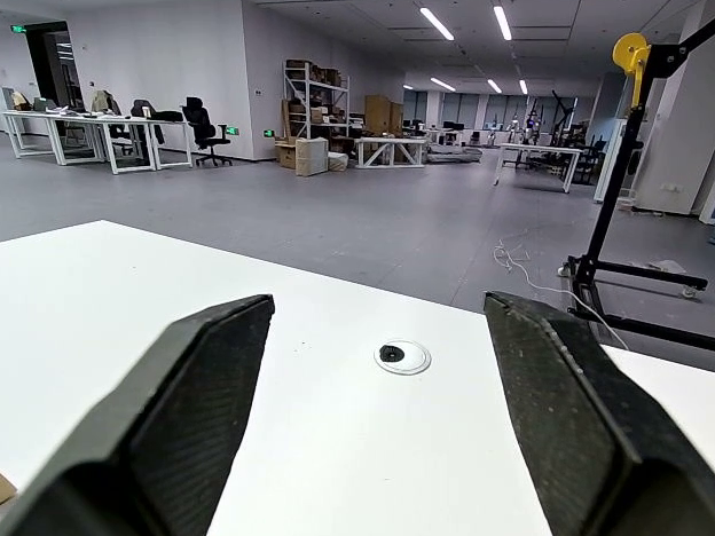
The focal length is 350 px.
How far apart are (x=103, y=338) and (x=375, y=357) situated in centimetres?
28.1

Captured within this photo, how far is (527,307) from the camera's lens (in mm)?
77

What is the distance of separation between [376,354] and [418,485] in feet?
0.460

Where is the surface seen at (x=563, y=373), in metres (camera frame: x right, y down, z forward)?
(0.036, 0.019, 0.059)

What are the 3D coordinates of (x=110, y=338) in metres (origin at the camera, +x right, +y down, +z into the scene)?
(-0.255, 0.073, 0.368)

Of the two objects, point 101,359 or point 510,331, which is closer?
point 510,331

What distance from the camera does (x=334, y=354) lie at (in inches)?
13.81

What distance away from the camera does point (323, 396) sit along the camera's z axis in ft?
0.975

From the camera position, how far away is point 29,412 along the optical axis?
275mm

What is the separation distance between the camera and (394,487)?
0.733 feet

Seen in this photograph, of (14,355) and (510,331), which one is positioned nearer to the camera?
(510,331)

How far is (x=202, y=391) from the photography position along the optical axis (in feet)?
0.214

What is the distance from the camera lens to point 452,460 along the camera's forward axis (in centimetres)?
24.2

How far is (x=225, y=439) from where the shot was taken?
7.3 centimetres

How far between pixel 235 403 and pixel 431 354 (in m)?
0.301

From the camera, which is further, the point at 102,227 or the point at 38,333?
the point at 102,227

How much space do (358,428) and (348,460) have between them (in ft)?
0.093

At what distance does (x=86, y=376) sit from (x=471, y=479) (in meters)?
0.334

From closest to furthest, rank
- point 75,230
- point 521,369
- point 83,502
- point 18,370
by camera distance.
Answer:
point 83,502
point 521,369
point 18,370
point 75,230

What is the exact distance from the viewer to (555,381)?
6.1cm

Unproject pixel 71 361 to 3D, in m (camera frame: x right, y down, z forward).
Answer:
(-0.268, 0.088, 0.334)

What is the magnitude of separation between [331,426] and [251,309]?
0.213 m

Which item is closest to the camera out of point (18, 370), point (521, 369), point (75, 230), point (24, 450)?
point (521, 369)
